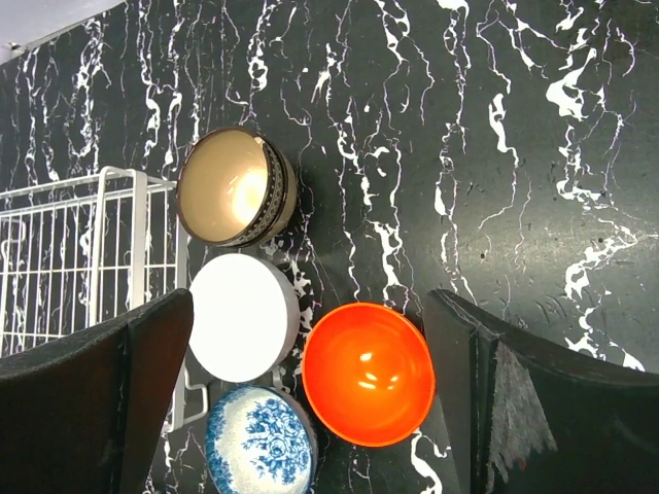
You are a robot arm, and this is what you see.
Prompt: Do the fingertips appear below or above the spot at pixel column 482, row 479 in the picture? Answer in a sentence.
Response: The fingertips appear above the spot at pixel column 482, row 479 in the picture.

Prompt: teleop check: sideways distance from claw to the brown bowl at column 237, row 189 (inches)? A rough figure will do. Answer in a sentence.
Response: Compared with the fingertips, the brown bowl at column 237, row 189 sits off to the side by 3 in to the left.

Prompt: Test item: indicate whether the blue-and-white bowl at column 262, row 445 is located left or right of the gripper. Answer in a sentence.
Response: Relative to my fingers, the blue-and-white bowl at column 262, row 445 is on my left.

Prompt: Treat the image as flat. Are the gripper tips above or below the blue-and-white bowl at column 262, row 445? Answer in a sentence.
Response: In the image, the gripper tips are above the blue-and-white bowl at column 262, row 445.

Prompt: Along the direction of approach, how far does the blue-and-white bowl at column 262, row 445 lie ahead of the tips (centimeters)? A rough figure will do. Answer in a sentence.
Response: Looking down the gripper's axis, the fingertips are behind the blue-and-white bowl at column 262, row 445 by 3 cm.

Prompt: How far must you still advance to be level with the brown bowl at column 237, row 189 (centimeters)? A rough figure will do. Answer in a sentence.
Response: Looking down the gripper's axis, the fingertips are behind the brown bowl at column 237, row 189 by 23 cm.

